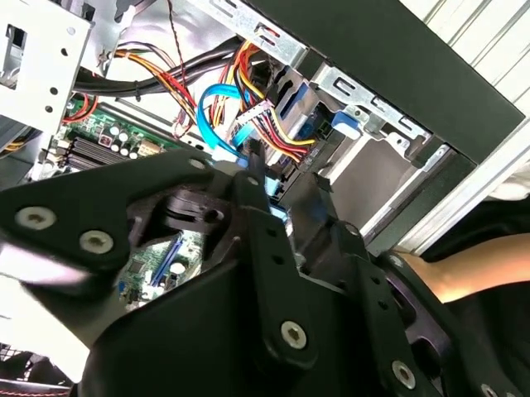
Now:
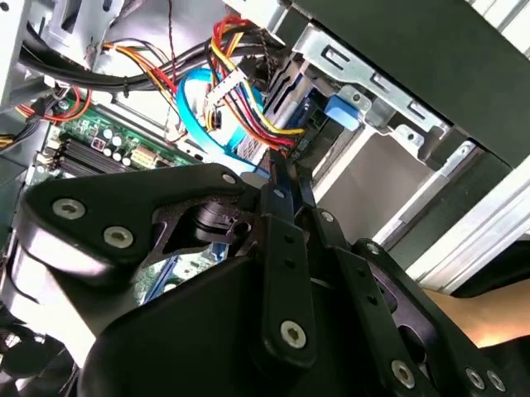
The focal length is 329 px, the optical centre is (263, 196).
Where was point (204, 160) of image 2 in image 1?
[205, 150]
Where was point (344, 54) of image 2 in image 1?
[351, 83]
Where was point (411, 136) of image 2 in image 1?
[399, 141]
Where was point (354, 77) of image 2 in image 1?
[358, 100]
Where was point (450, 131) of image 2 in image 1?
[430, 138]
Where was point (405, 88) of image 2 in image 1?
[397, 108]
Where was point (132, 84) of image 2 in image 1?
[143, 88]
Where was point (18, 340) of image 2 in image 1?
hidden
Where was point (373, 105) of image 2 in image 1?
[371, 117]
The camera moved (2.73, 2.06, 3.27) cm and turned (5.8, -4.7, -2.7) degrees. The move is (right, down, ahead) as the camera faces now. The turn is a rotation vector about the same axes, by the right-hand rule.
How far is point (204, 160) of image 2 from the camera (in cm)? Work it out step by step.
In image 1: (205, 150)
Lens distortion: small
Without the rotation = (205, 150) rotated by (-5.8, 4.7, 2.7) degrees = (234, 182)
Parallax in x = 234 - 204 = 30 px
Pixels from centre = 234 - 263 = -29 px
Depth = (focal length * move right - pixels from centre * move ahead) / parallax = (329 * 2.73 - (-29) * 3.27) / 30 = (898.17 - (-94.83)) / 30 = 993 / 30 = 33.1 cm
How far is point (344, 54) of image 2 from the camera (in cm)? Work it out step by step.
In image 1: (351, 83)
Lens distortion: small
Without the rotation = (351, 83) rotated by (-5.8, 4.7, 2.7) degrees = (382, 122)
Parallax in y = 122 - 54 = 68 px
Pixels from centre = 122 - 196 = -74 px
Depth = (focal length * move down - pixels from centre * move ahead) / parallax = (329 * 2.06 - (-74) * 3.27) / 68 = (677.74 - (-241.98)) / 68 = 919.72 / 68 = 13.5 cm
